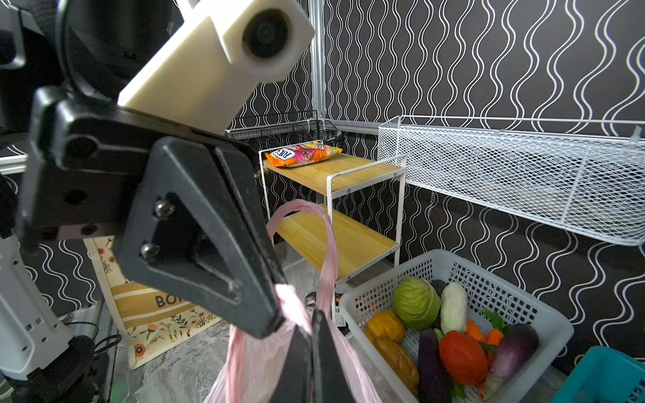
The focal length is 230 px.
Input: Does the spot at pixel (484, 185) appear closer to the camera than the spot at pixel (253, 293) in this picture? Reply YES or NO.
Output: NO
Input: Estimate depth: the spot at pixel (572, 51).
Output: 0.354 metres
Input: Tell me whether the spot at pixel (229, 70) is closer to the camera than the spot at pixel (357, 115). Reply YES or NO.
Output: YES
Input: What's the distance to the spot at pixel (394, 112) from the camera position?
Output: 0.637 metres
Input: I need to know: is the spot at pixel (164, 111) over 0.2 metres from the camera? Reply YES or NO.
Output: NO
